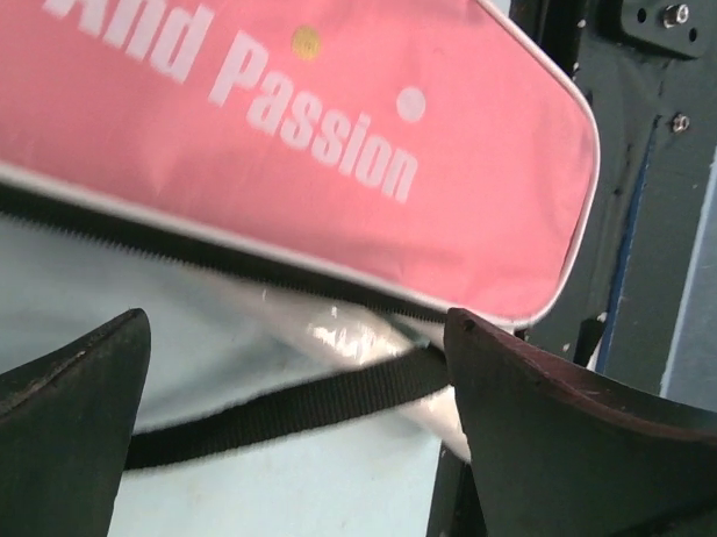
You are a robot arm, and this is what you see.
| fingertips to the pink cover at x=329, y=121 | 5.8cm |
| measured fingertip distance to the black strap at x=315, y=403 | 4.2cm |
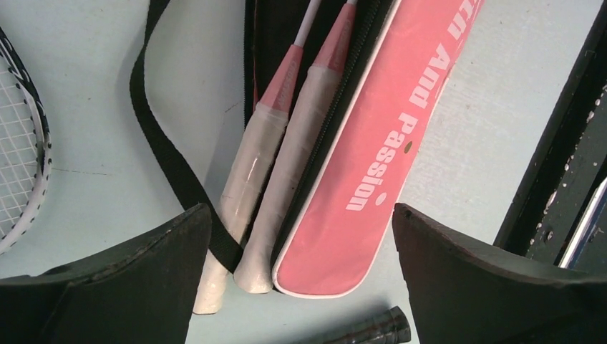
| fingertips to the racket handle at x=253, y=270 | 8.9cm |
| measured fingertip distance to the black strap at x=226, y=250 | 9.8cm |
